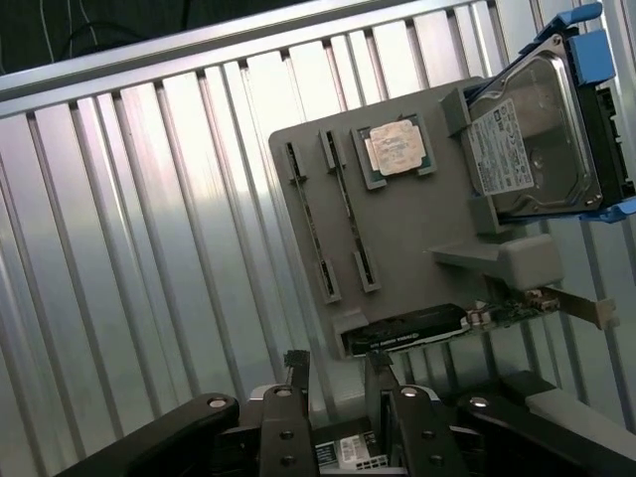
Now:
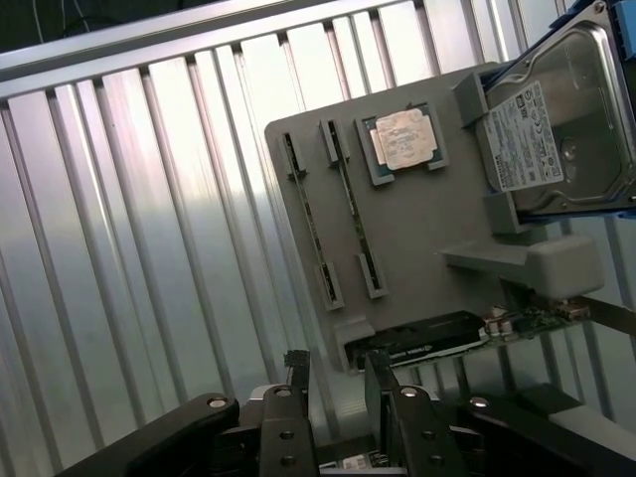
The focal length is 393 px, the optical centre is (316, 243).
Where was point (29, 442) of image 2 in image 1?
[53, 424]
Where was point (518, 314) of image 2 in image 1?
[497, 306]
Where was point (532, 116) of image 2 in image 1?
[507, 129]
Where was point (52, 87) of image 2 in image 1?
[74, 100]
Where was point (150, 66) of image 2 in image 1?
[164, 80]
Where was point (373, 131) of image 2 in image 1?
[367, 140]
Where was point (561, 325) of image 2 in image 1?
[535, 315]
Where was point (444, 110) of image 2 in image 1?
[432, 121]
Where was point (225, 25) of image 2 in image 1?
[231, 43]
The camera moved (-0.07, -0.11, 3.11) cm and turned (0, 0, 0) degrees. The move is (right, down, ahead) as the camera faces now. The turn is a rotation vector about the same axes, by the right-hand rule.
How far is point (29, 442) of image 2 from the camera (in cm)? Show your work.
Same point in image 1: (53, 424)
Lens distortion: small
With the camera's turn undone = (53, 424) rotated by (0, 0, 0) degrees = (53, 424)
Disparity in x = 53 − 29 = 24 px
Pixels from centre = 53 − 316 = -263 px
Depth = (focal length × move right − pixels from centre × move ahead) ÷ disparity = (393 × (-0.07) − (-263) × 3.11) ÷ 24 = (-27.51 − (-817.93)) ÷ 24 = 790.42 ÷ 24 = 32.9 cm
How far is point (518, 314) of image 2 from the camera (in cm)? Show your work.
Same point in image 1: (497, 306)
Lens distortion: small
With the camera's turn undone = (497, 306) rotated by (0, 0, 0) degrees = (497, 306)
Disparity in x = 497 − 518 = -21 px
Pixels from centre = 497 − 316 = 181 px
Depth = (focal length × move right − pixels from centre × move ahead) ÷ disparity = (393 × (-0.07) − 181 × 3.11) ÷ (-21) = (-27.51 − 562.91) ÷ (-21) = -590.42 ÷ (-21) = 28.1 cm
